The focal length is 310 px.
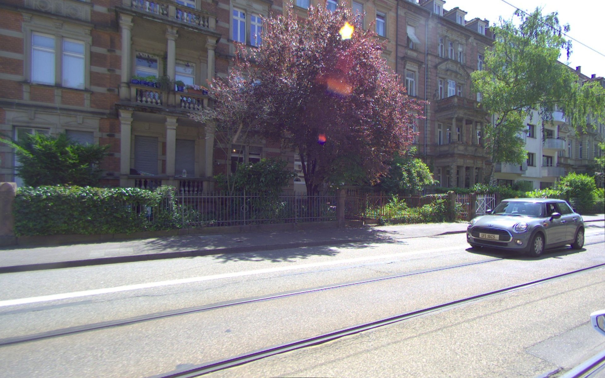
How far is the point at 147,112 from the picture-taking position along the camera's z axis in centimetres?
1294

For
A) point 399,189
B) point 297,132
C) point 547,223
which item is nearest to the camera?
point 547,223

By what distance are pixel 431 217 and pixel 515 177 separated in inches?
859

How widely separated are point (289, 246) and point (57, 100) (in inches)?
474

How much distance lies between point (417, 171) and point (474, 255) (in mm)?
11847

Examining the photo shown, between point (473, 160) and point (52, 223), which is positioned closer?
point (52, 223)

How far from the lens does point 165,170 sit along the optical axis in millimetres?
13434

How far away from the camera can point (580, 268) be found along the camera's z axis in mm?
6287

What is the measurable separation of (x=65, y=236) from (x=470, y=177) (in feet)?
85.5

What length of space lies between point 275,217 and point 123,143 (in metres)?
6.93

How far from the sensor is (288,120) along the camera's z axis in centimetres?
1058

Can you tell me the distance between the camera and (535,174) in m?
34.0

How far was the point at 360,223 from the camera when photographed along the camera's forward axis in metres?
13.7

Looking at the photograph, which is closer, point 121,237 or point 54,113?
point 121,237

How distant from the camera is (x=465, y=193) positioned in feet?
59.9

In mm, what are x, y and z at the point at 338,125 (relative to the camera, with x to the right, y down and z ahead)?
(1108, -2075, 10142)

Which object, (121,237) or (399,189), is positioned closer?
(121,237)

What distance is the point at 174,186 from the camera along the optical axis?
13.6m

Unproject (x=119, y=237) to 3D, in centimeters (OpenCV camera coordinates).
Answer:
(-546, 131, 913)

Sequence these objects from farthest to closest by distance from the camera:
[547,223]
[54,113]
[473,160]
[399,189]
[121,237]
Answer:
[473,160] → [399,189] → [54,113] → [121,237] → [547,223]

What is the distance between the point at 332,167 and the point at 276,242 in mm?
5155

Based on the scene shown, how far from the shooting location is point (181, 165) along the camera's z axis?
1572 cm

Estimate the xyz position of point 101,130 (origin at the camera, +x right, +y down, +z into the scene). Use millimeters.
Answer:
(-9165, -2640, 13974)
